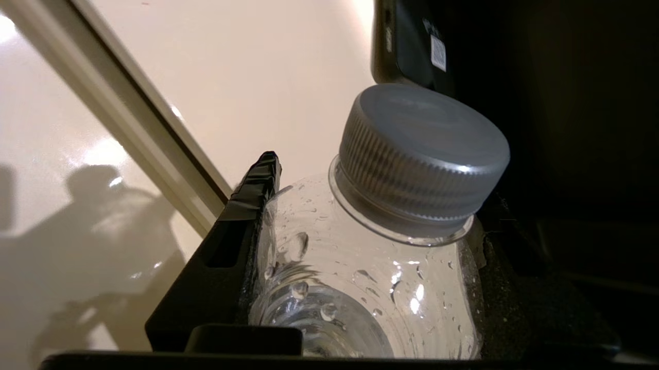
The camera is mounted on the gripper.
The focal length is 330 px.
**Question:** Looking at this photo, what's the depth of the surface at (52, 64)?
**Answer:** 231 millimeters

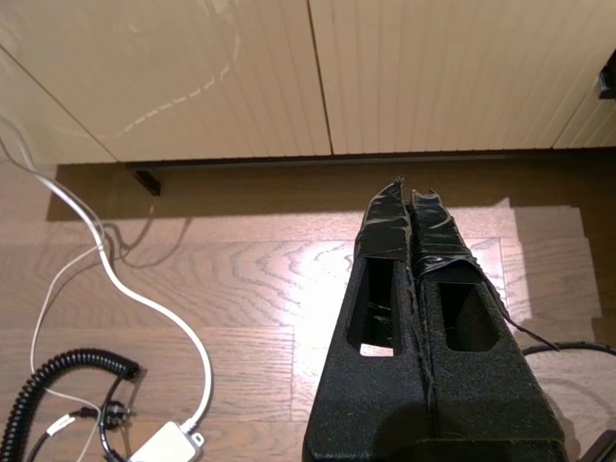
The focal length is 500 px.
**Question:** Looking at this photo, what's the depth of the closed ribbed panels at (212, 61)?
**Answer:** 526 millimeters

